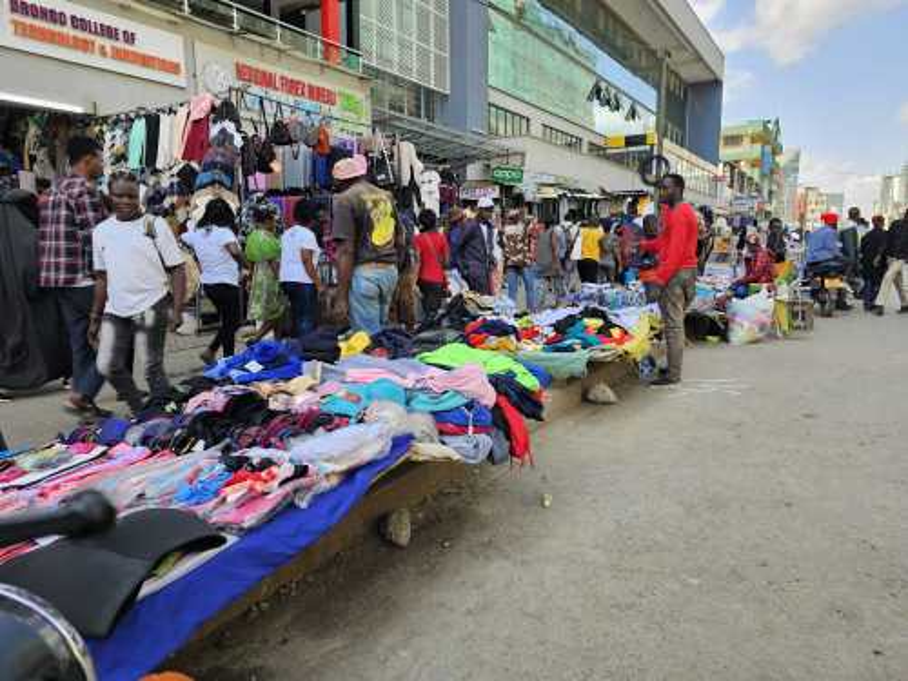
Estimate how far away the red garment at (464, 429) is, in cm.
316.8
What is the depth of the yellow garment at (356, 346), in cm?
432.0
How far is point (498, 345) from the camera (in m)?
4.910
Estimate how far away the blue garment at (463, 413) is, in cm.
321.9
